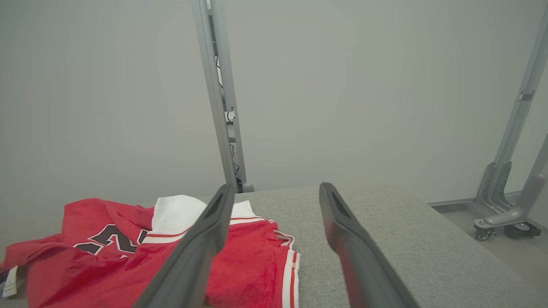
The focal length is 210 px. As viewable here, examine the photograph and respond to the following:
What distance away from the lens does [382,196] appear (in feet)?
1.272

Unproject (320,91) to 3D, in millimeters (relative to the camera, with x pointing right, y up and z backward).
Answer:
(137, 183, -622)

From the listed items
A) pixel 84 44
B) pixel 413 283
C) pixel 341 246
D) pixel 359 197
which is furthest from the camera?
pixel 84 44

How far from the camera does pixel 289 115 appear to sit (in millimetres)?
643

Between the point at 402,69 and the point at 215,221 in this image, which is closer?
the point at 215,221

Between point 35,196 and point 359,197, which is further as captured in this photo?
point 35,196

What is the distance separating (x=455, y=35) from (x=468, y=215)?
0.643 meters

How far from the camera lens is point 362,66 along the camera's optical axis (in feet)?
1.980

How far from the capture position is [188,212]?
0.279 metres

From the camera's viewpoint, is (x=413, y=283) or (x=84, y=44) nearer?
(x=413, y=283)

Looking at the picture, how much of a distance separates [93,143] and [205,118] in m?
0.335

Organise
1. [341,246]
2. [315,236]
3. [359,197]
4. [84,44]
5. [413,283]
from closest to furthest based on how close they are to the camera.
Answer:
[341,246], [413,283], [315,236], [359,197], [84,44]

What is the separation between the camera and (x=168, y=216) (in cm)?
27.0

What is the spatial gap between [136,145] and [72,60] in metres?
0.267

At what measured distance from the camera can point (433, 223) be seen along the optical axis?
30.4cm

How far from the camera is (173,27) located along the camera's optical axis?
1.743ft

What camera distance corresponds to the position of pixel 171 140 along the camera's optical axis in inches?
24.76

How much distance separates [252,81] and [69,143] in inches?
22.14

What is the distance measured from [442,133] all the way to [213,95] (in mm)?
747

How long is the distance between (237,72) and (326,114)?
0.289 m

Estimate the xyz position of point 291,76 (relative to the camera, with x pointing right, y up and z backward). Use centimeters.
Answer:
(5.3, 21.9, -60.3)

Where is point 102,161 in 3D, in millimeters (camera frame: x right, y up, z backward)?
(-514, -25, -627)

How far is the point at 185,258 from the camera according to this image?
64 millimetres
